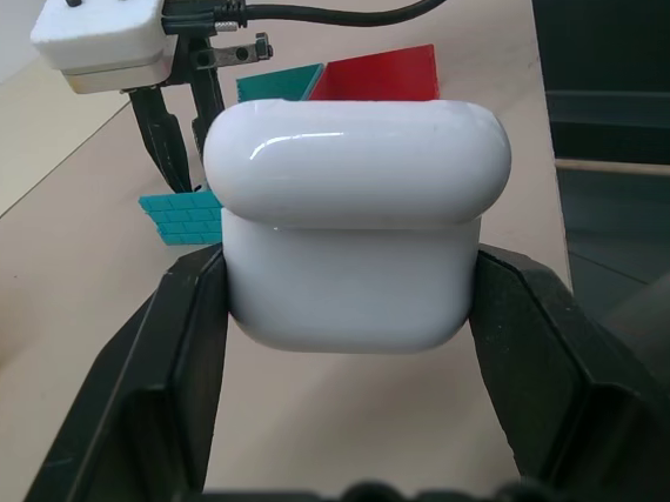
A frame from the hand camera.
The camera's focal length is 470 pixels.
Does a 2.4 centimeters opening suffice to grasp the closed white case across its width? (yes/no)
no
